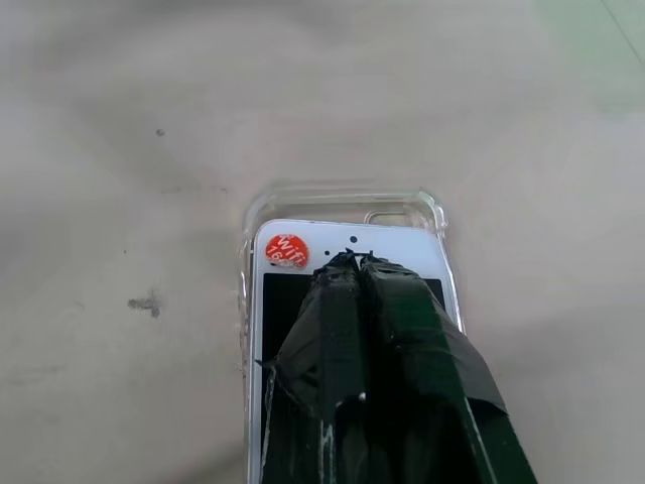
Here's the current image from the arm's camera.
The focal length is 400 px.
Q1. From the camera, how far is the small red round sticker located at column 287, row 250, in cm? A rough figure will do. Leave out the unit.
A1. 10

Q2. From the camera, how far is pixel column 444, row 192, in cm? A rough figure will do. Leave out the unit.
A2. 12

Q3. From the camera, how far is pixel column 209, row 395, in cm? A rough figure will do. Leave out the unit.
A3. 9

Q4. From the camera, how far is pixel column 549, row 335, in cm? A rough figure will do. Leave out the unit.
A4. 11

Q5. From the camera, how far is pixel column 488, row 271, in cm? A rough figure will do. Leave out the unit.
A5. 12

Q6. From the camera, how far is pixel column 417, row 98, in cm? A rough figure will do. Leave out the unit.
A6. 13

